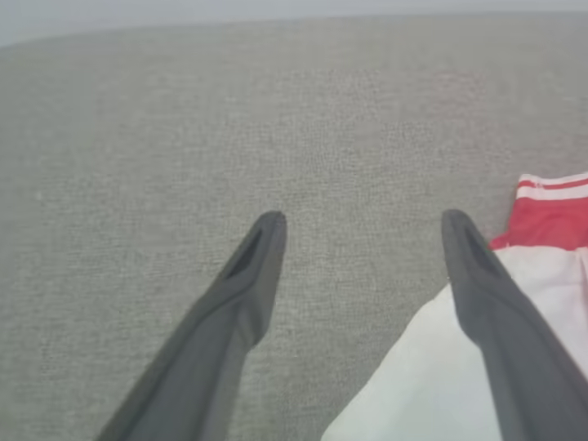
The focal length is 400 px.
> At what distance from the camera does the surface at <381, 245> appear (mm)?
Approximately 205 mm.
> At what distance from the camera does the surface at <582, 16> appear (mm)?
Approximately 349 mm.
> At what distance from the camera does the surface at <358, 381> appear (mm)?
Approximately 172 mm.
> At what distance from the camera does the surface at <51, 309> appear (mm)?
Approximately 213 mm.
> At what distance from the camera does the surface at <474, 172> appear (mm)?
Approximately 225 mm.
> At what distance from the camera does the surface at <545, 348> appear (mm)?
Approximately 60 mm.
